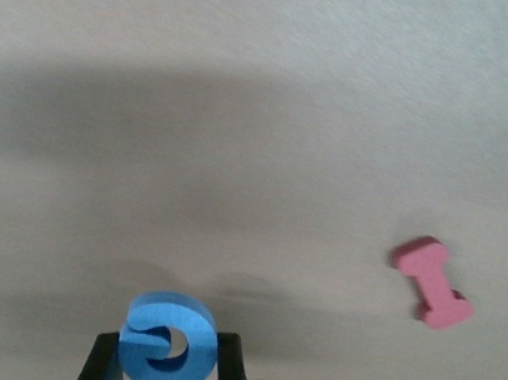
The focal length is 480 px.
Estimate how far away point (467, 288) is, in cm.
17.2
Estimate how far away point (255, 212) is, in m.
0.173
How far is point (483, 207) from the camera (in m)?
0.165
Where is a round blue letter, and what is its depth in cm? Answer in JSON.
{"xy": [167, 343], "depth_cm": 14.5}
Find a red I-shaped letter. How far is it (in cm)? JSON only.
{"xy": [434, 282], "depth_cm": 16.6}
